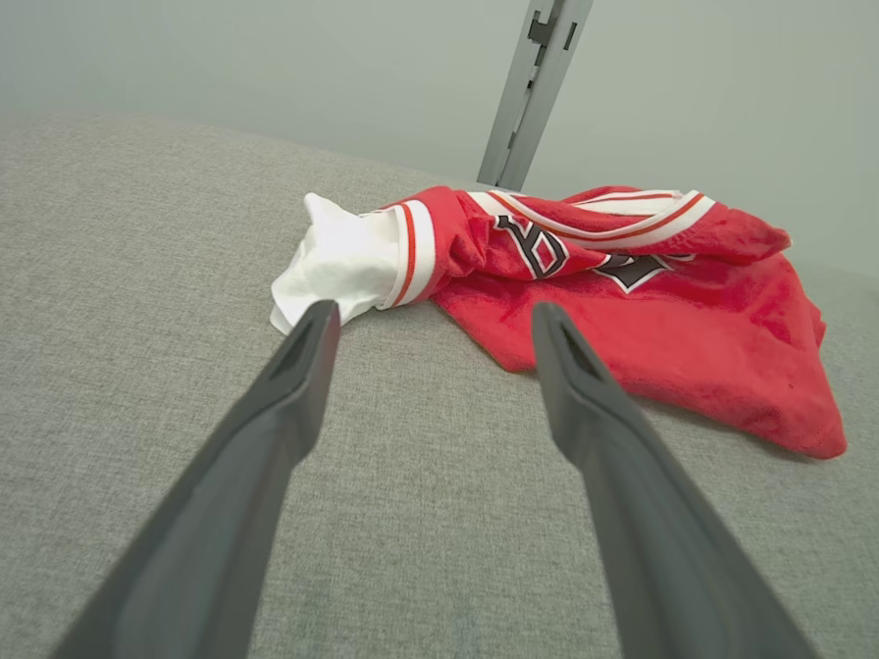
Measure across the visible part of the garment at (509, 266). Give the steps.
Real span ≈ 30.4 cm
Edge pixels: (309, 219), (821, 340)
Span in pixels = √((821 - 309)² + (340 - 219)²) = 526 px
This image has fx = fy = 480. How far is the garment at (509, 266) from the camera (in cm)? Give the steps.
Depth = focal length · real span / span in pixels = 480 · 30.4 / 526 = 27.7 cm
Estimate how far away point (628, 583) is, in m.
0.06
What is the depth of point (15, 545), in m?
0.15
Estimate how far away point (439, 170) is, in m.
0.76
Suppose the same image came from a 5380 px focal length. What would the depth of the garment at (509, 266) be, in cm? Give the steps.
Depth = focal length · real span / span in pixels = 5380 · 30.4 / 526 = 310.9 cm
